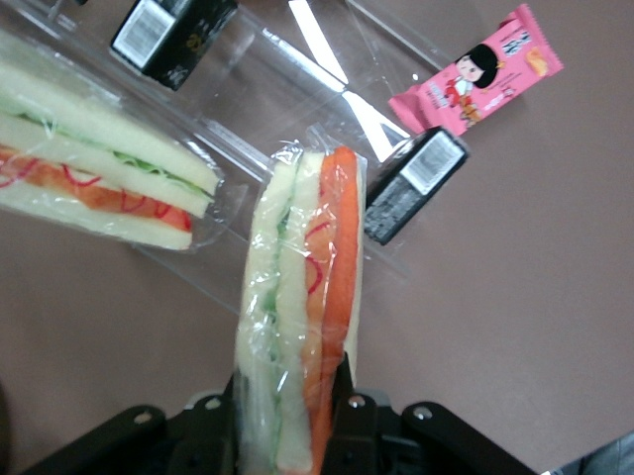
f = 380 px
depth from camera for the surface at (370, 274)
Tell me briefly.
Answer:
From the viewpoint of this photo, the surface at (370, 274) is 37.5 cm away.
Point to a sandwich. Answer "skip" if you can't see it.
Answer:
(302, 316)
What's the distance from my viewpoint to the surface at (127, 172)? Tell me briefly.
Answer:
In this image, the depth of the surface at (127, 172) is roughly 17.3 cm.
